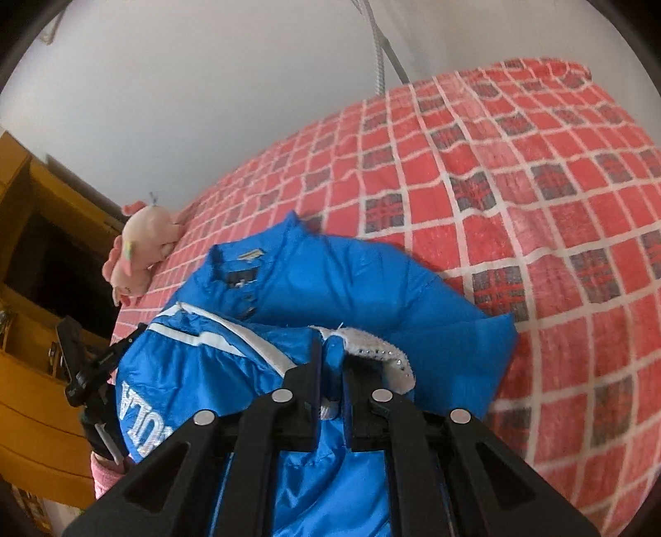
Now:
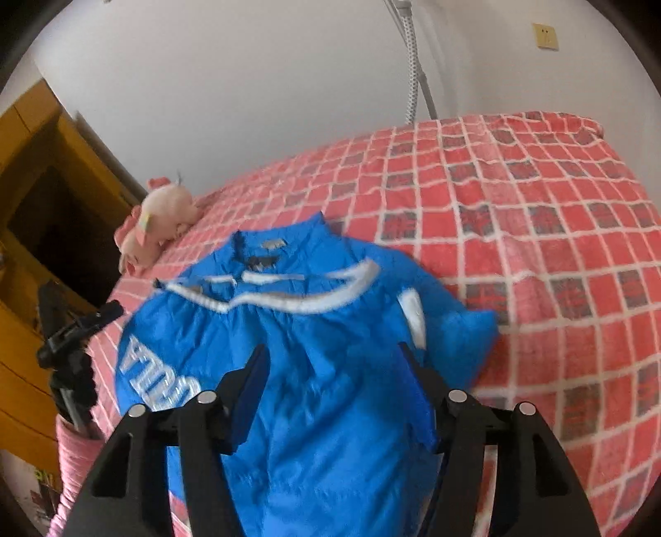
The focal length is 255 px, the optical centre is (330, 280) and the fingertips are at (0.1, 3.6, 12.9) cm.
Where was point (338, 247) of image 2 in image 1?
[316, 249]
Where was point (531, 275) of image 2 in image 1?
[546, 252]
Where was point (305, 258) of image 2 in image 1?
[283, 267]
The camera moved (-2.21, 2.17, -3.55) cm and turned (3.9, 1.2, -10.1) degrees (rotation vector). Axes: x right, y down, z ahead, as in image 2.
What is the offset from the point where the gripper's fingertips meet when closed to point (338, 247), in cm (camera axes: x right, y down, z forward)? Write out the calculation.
Match in image 1: (316, 249)
Lens distortion: small
With the camera's turn undone = (316, 249) rotated by (-3.9, -1.2, 10.1) degrees = (315, 264)
Disparity in x = 315 - 338 = -23 px
Pixels from centre = 315 - 330 = -15 px
Depth = (focal length × move right - pixels from centre × move ahead) / disparity = (255 × (-2.21) - (-15) × (-3.55)) / (-23) = (-563.55 - 53.25) / (-23) = -616.8 / (-23) = 26.8 cm
Right of the camera = (x - centre x) × depth / focal length = (338 - 330) × 26.8 / 255 = 0.8 cm
Down from the camera = (y - centre y) × depth / focal length = (247 - 280) × 26.8 / 255 = -3.5 cm
Offset = (right, down, depth) - fingertips = (0.8, -3.5, 26.8) - (0.1, 3.6, 12.9) = (0.7, -7.1, 13.9) cm
Would the fingertips close on that exact spot? no
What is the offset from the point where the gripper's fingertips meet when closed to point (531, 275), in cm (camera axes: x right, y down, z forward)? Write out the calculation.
Match in image 1: (546, 252)
Lens distortion: too large to triangulate
Depth by eye ≈ 17.6 cm
Right of the camera ≈ 18.0 cm
Down from the camera ≈ -0.5 cm
Offset = (right, down, depth) - fingertips = (18.0, -0.5, 17.6) - (0.1, 3.6, 12.9) = (17.9, -4.1, 4.7) cm
Would the fingertips close on that exact spot? no
